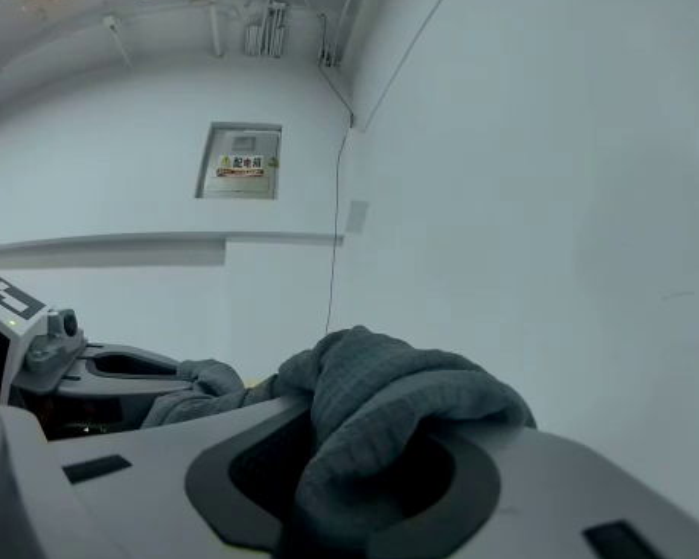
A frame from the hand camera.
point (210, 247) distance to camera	119.7 centimetres.
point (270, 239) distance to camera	120.6 centimetres.
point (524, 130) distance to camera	36.3 centimetres.
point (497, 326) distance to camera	47.1 centimetres.
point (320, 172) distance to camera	128.8 centimetres.
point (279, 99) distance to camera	127.3 centimetres.
